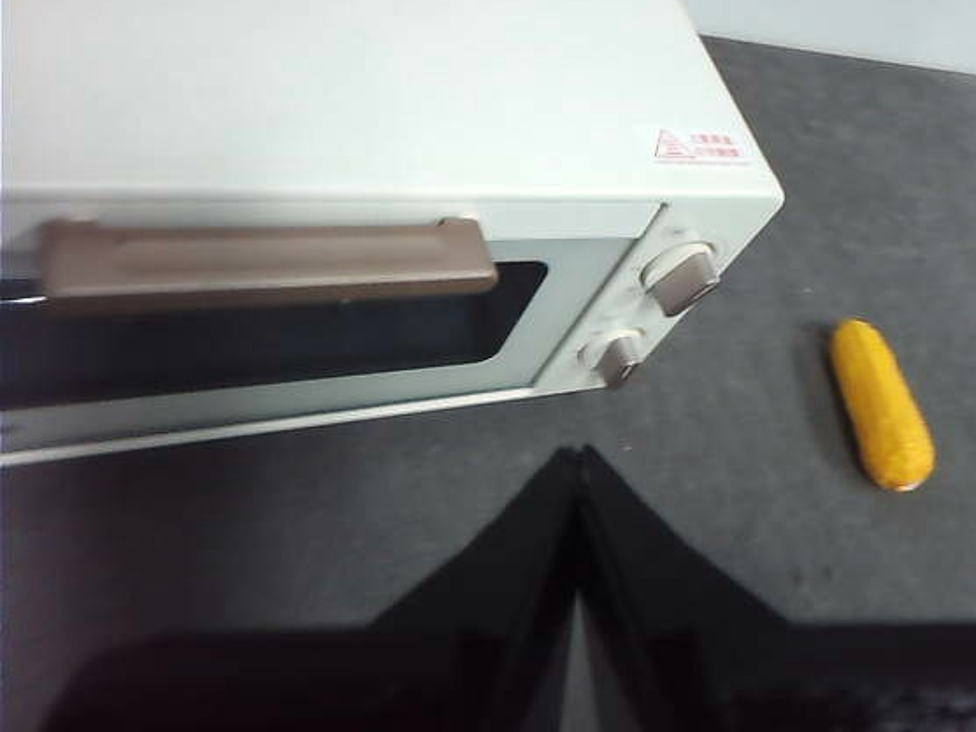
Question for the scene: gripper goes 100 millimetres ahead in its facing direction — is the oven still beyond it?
Yes

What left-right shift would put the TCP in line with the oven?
Left by 78 millimetres

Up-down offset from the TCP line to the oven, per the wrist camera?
Up by 27 millimetres

